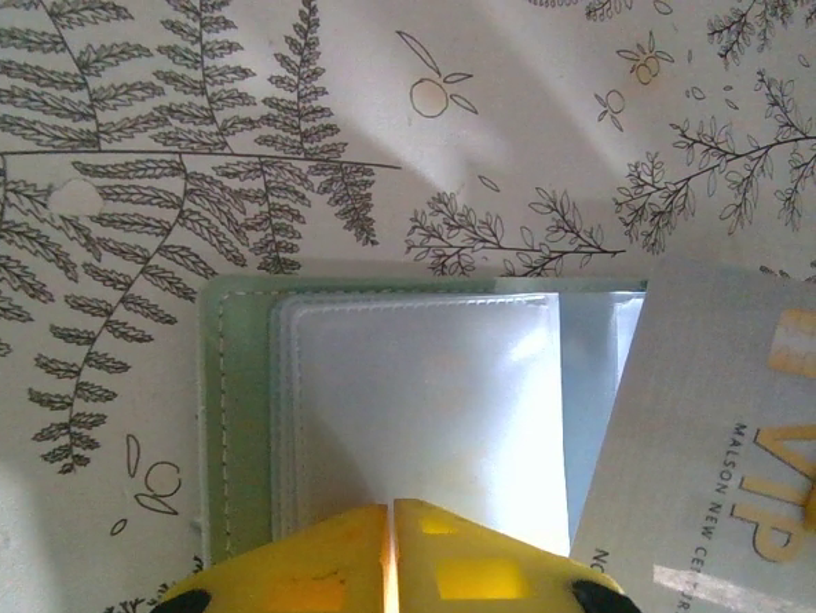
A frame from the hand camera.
By how much, and which way, is the card holder near [417, 400] off to the side of the gripper (mm)? Answer: right: 5
The credit card near [713, 441] right of the gripper? Yes or no? Answer: Yes.
Measured only along the gripper's pointing direction, how far away from the fingertips is the card holder near [417, 400] (mm)? Answer: 17
How much does the wrist need to advance for the fingertips to be even with the credit card near [713, 441] (mm)? Answer: 9
Vertical offset of the credit card near [713, 441] w.r.t. gripper axis, gripper frame. (Unit: mm) Answer: up: 12
